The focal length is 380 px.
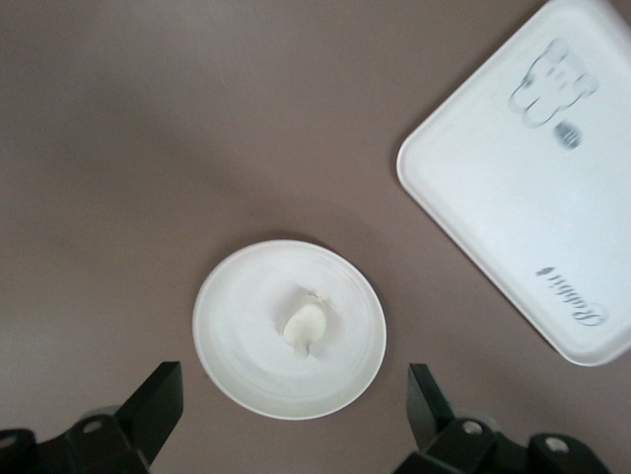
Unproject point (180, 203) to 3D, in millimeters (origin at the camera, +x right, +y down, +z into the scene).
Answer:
(-142, -39, 394)

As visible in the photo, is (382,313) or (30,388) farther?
(30,388)

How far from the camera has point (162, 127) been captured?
0.379 m

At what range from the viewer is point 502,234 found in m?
0.374

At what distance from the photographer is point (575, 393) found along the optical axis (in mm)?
407

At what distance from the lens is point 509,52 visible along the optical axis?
339 mm

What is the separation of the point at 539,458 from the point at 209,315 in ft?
1.153

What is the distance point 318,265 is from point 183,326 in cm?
17.0

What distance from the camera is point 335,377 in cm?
41.8

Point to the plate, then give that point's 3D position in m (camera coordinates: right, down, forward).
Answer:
[238, 386], at (-0.089, 0.161, 0.421)

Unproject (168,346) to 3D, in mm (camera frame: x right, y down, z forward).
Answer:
(-170, 118, 430)

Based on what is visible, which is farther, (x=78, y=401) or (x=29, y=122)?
(x=78, y=401)

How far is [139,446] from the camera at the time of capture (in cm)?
11.7

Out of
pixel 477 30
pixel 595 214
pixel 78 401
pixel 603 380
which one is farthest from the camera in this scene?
pixel 78 401

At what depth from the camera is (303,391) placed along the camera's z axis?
0.425 m

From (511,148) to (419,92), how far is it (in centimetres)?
10.1

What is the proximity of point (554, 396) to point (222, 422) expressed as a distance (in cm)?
37.3

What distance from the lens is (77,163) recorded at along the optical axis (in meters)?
0.392
